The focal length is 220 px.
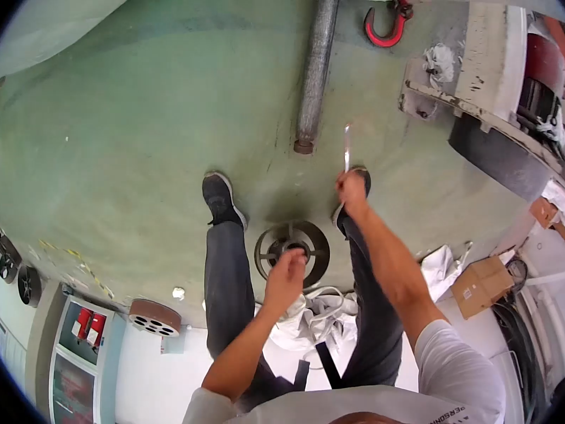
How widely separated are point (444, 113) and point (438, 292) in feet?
6.090

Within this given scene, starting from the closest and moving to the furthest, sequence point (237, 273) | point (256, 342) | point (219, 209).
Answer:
point (256, 342) < point (237, 273) < point (219, 209)

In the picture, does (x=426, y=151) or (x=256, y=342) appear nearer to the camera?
(x=256, y=342)

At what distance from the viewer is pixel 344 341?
121.4 cm

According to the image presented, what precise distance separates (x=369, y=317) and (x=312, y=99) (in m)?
0.582

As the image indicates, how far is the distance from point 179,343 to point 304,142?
196.0 cm

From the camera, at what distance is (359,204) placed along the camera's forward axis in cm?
49.6

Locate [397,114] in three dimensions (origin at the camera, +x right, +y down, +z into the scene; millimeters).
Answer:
(407, -341, 633)

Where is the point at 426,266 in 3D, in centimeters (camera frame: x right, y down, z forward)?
(104.3, 41.9, 130.5)

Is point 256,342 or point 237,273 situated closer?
point 256,342

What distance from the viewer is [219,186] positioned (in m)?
0.714

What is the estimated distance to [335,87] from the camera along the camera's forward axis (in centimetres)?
57.6

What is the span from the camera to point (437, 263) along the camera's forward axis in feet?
4.276

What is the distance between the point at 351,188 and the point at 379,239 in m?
0.158

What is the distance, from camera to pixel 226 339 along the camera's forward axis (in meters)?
0.432

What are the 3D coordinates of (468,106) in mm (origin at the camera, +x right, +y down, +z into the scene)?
(427, -235, 315)

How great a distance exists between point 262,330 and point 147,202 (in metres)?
0.743

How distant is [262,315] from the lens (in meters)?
0.365

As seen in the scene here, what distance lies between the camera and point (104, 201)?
2.698ft

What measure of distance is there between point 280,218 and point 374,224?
0.492 metres

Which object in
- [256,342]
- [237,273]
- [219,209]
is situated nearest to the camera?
[256,342]

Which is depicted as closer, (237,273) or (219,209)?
(237,273)

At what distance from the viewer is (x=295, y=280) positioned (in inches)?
15.83
